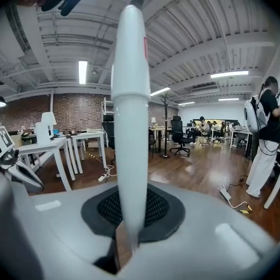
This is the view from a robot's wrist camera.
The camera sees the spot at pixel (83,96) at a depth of 2.850 m.
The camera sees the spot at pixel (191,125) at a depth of 5.133 m.
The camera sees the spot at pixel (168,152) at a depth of 2.556 m.
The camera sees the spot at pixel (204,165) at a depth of 1.573 m.
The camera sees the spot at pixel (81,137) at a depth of 1.274 m.
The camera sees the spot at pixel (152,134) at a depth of 2.064 m.
